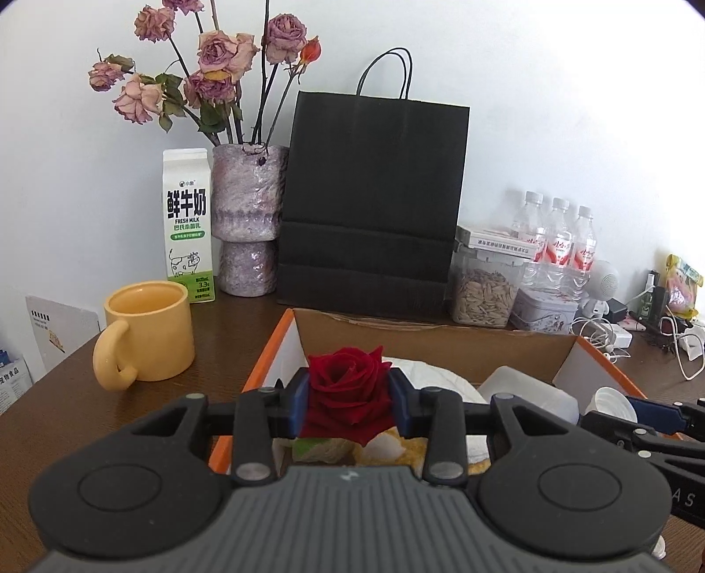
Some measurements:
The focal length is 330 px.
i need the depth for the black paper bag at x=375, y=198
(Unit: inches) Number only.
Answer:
17.6
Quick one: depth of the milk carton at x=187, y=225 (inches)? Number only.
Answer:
16.6
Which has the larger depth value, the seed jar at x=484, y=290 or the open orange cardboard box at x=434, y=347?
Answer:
seed jar
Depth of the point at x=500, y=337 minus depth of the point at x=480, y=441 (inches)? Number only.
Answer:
5.4
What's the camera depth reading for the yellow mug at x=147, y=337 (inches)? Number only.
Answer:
10.3
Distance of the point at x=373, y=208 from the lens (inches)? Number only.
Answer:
17.8
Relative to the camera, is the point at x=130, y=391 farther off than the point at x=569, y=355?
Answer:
Nope.
